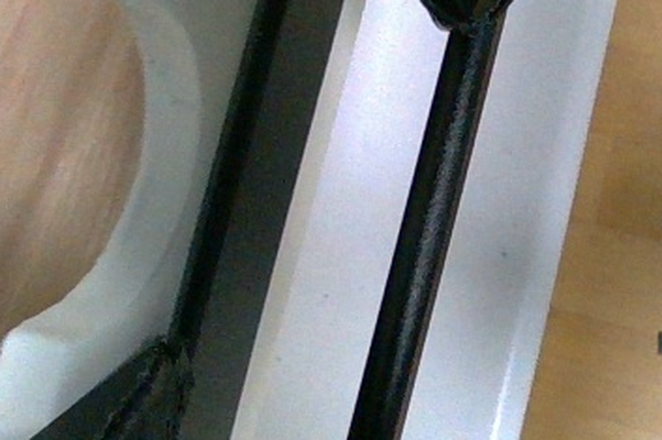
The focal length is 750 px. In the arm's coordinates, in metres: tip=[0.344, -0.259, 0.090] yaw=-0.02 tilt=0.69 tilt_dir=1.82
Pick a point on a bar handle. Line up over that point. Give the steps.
Bar handle: pixel (402, 294)
Going straight down, the gripper lands at: (527, 317)
Offset right in the picture ≈ -0.012 m
Offset up in the picture ≈ 0.008 m
Picture right, in the arm's axes = (cos(yaw), sin(yaw)) = (cos(-0.02), sin(-0.02)) = (1.000, -0.020)
Picture up, in the arm's axes = (-sin(yaw), cos(yaw)) = (0.020, 1.000)
Move = offset right × picture right + offset up × picture up = -0.012 × (1.000, -0.020) + 0.008 × (0.020, 1.000) = (-0.012, 0.008) m
New position = tip + move = (0.344, -0.259) + (-0.012, 0.008) = (0.332, -0.251) m
Length of the move = √((-0.012)² + 0.008²) = 0.014 m
Already lined up (within 0.02 m)? 0.014 < 0.02, so yes
